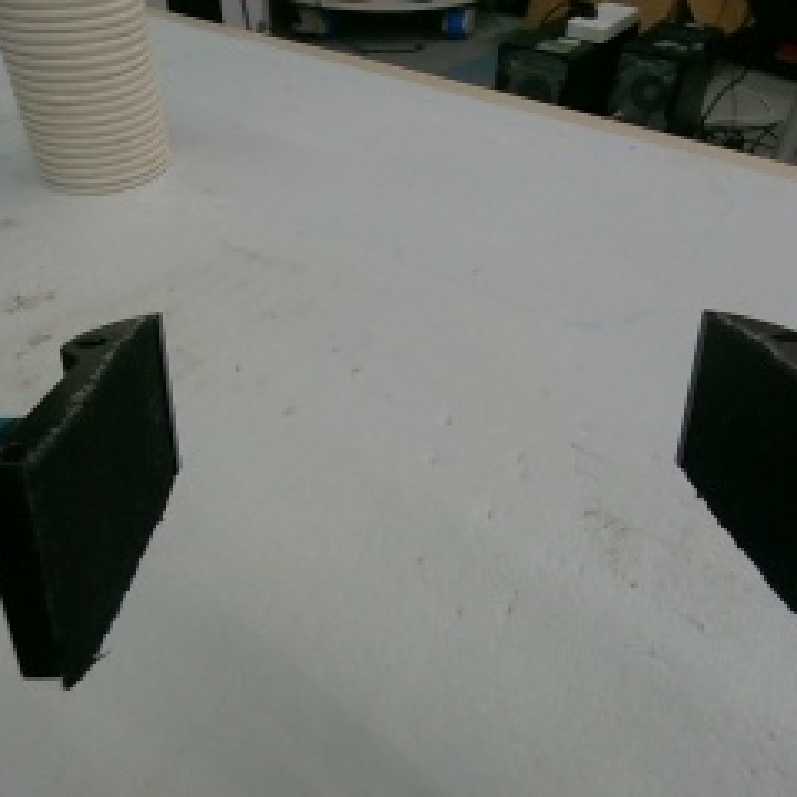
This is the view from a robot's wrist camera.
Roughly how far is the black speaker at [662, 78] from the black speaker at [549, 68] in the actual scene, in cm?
25.6 centimeters.
